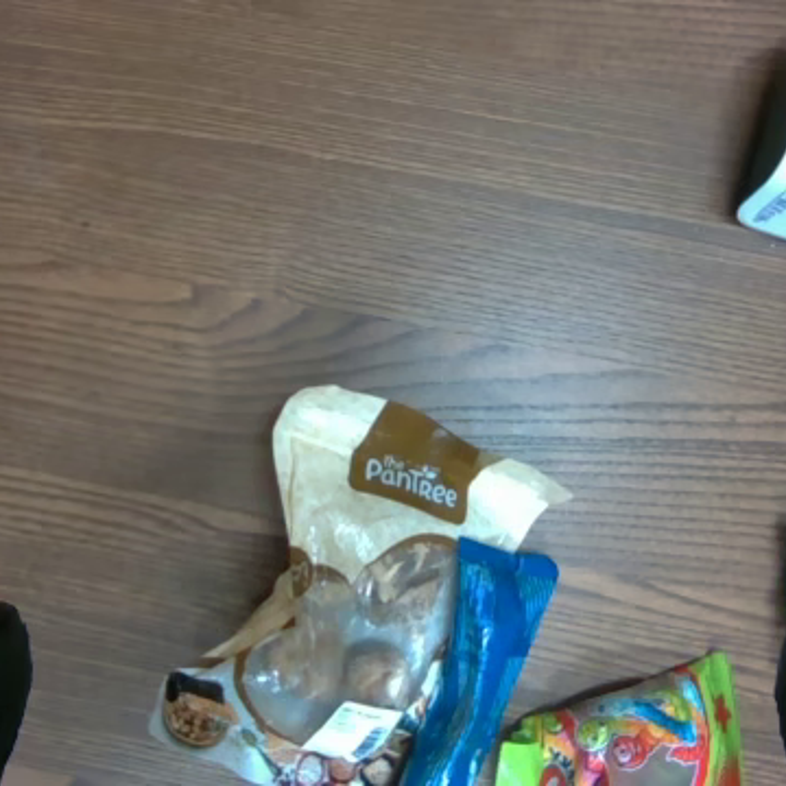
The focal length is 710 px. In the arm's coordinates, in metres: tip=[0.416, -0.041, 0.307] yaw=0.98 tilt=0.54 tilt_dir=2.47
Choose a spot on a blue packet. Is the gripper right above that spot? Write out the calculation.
Blue packet: pixel (505, 579)
Spot straight below the gripper: (363, 507)
Gap right in the picture ≈ 0.076 m
Gap up in the picture ≈ -0.039 m
Picture right, in the arm's axes = (cos(yaw), sin(yaw)) = (cos(0.98), sin(0.98)) = (0.557, 0.830)
Picture up, in the arm's axes = (-sin(yaw), cos(yaw)) = (-0.830, 0.557)
Move = gap right · picture right + gap up · picture up = 0.076 · (0.557, 0.830) + (-0.039) · (-0.830, 0.557) = (0.075, 0.041) m
New position = tip + move = (0.416, -0.041) + (0.075, 0.041) = (0.491, 0.000) m
Length of the move = √(0.075² + 0.041²) = 0.085 m
Lined up (within 0.02 m)? 0.085 ≥ 0.02, so no
